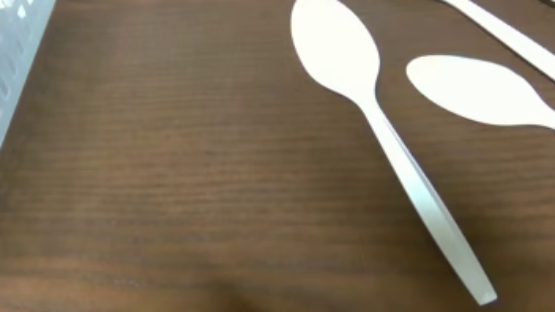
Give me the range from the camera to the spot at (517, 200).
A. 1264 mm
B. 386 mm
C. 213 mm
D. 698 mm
C
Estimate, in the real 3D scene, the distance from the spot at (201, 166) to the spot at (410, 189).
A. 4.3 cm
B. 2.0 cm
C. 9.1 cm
C
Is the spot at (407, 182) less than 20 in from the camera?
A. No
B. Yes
B
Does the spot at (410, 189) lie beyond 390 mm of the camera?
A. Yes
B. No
B
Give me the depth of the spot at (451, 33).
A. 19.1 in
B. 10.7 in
B
